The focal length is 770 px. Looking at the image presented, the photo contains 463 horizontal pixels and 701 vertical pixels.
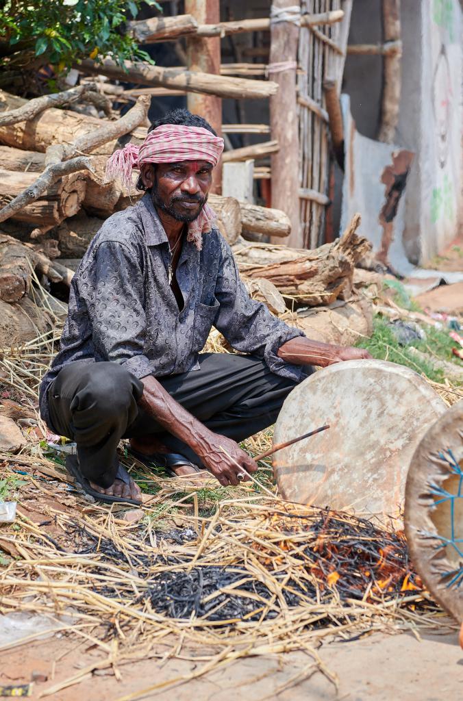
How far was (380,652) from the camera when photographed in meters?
2.09

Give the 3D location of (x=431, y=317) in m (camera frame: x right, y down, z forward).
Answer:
(2.02, -0.33, 7.78)

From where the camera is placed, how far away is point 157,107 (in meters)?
9.99

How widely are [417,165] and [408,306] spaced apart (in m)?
3.82

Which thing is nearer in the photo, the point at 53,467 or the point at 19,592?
the point at 19,592

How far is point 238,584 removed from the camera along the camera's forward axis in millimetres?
2426

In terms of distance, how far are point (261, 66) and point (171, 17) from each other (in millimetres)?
1485

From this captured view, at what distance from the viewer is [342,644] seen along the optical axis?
2156 millimetres

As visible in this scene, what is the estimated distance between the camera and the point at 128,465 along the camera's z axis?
145 inches

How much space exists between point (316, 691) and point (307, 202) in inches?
288

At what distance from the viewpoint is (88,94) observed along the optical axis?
5.97m

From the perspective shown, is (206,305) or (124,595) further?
(206,305)

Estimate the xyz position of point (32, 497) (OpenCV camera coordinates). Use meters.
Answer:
(-0.81, 0.60, 3.16)

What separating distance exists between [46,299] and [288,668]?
3311mm

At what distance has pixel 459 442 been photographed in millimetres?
2154

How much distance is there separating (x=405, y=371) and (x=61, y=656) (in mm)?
1479

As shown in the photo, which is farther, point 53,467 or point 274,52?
point 274,52

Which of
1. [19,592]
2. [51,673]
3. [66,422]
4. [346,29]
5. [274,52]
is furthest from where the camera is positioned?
[346,29]

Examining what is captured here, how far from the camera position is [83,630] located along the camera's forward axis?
224cm

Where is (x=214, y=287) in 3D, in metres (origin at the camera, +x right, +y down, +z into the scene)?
(-0.08, -0.29, 3.58)

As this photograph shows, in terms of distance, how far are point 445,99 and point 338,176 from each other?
276 centimetres

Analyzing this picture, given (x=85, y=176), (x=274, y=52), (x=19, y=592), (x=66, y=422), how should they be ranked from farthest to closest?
1. (x=274, y=52)
2. (x=85, y=176)
3. (x=66, y=422)
4. (x=19, y=592)

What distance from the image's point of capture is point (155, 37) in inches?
259
